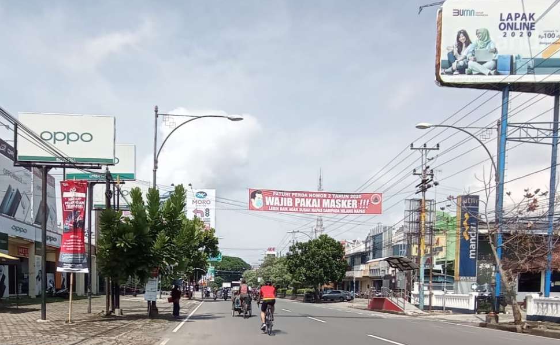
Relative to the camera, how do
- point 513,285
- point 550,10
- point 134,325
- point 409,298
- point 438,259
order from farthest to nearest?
point 438,259, point 409,298, point 550,10, point 513,285, point 134,325

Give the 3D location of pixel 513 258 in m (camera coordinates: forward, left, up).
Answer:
(29.36, -13.31, -4.88)

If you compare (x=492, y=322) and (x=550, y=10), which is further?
(x=550, y=10)

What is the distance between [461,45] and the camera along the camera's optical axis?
32426 mm

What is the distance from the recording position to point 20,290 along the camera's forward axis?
36.6 metres

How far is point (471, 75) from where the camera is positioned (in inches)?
1279

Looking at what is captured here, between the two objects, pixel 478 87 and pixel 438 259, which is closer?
pixel 478 87

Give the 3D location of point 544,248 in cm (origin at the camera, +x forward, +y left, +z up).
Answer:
(2610, -1338, -384)

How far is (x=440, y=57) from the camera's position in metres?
32.7

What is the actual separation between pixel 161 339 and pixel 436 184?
77.2ft

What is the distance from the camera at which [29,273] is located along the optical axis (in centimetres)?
3791

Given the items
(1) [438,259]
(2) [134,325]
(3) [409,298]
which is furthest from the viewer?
(1) [438,259]

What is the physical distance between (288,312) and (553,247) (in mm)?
15029

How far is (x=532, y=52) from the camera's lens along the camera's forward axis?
32036 millimetres

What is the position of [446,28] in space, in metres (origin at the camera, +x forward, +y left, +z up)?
(32.59, -10.50, 9.07)

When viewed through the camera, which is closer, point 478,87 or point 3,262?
point 3,262

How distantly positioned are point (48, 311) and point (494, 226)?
22.5m

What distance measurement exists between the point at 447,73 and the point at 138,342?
84.3 feet

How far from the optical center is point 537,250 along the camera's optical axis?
25987 millimetres

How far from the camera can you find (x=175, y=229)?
22.3m

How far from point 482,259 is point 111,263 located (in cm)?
3529

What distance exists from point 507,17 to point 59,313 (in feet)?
99.9

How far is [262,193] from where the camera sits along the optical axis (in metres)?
31.1
